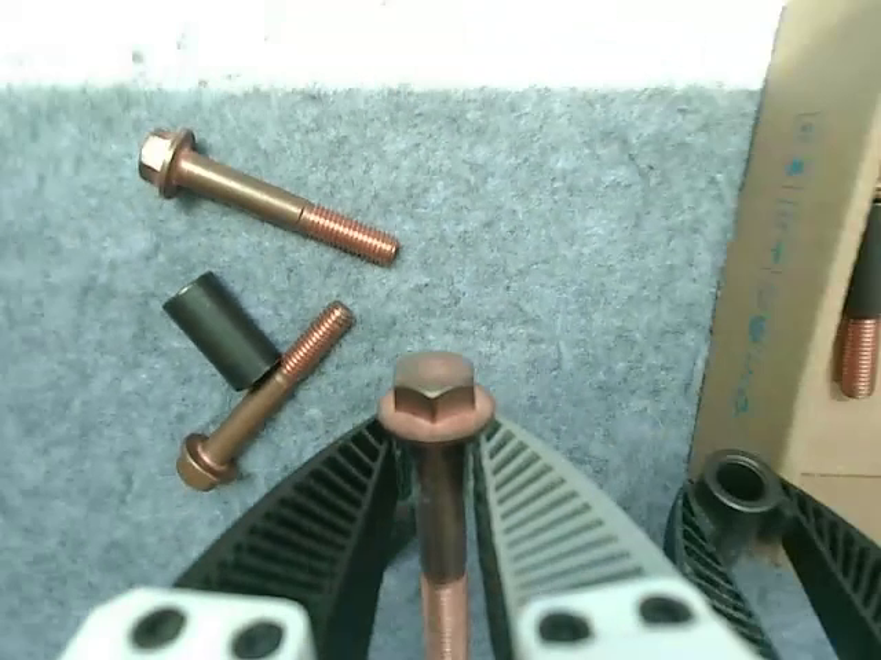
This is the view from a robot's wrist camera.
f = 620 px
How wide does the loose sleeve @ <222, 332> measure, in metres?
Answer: 0.017 m
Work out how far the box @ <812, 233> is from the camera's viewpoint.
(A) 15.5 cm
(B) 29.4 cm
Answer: A
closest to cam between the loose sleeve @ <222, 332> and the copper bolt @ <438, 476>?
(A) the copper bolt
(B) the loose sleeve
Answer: A
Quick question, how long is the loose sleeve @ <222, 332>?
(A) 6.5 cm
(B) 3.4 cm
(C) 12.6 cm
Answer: B
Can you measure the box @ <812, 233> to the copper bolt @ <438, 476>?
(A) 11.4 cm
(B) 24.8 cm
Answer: A
